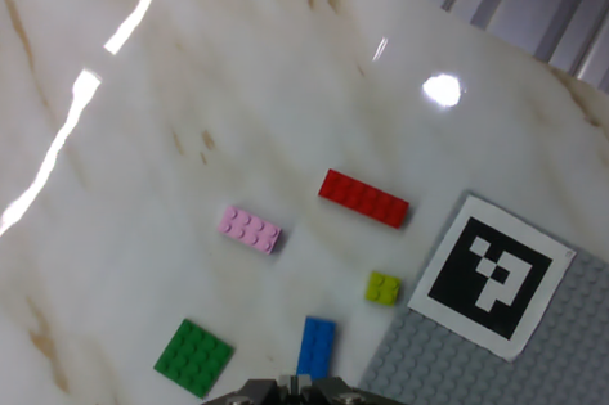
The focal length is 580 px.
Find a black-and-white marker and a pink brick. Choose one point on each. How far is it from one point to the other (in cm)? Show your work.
Black-and-white marker: pixel (497, 265), depth ≈ 32.0 cm
Pink brick: pixel (242, 225), depth ≈ 31.7 cm
Difference across the image ≈ 14.2 cm
Depth difference = 32.0 − 31.7 = 0.3 cm
Total distance = √(difference across the image² + depth difference²) = √(14.2² + 0.3²) = 14.2 cm
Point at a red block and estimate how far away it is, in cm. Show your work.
Pixel: (350, 193)
Edge pixels: (323, 181), (405, 216)
Span in the image = √((405 − 323)² + (216 − 181)²) = 89 px
True span ≈ 4.8 cm
Depth = focal length × true span ÷ span in the image = 580 × 4.8 ÷ 89 = 31.3 cm
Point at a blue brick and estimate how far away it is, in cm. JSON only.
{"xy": [319, 328], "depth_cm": 31.6}
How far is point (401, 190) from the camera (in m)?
0.325
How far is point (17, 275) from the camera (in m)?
0.325
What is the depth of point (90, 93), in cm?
32.9
